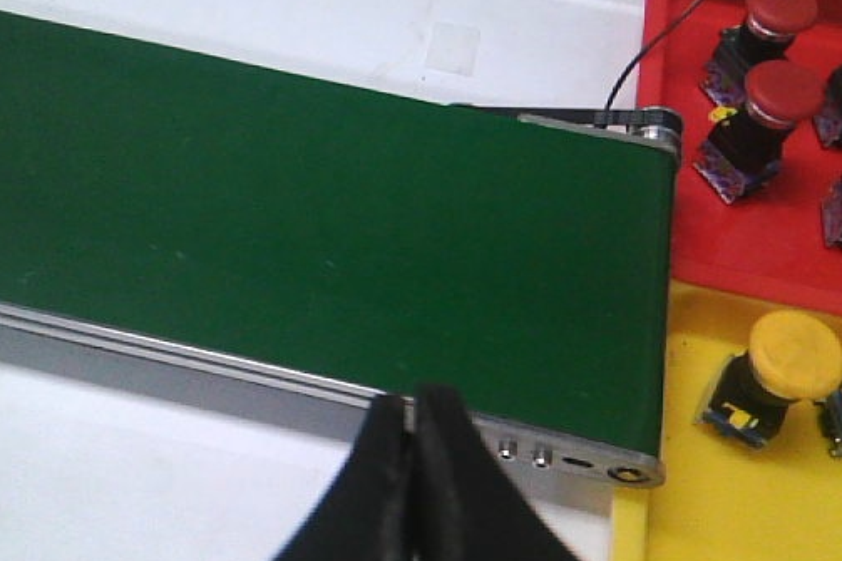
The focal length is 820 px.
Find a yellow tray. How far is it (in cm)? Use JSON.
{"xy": [787, 546], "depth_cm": 36.3}
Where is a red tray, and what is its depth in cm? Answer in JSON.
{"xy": [757, 248], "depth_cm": 44.4}
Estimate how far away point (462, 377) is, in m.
0.326
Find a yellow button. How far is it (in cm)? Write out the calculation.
Position in the image: (799, 357)
Opposite edges: (796, 312), (796, 399)
Size in the image = 399 − 312 = 87 px
True size ≈ 3.6 cm
Distance from the camera = focal length × true size / size in the image = 820 × 3.6 / 87 = 33.9 cm
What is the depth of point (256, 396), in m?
0.389
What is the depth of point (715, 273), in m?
0.401
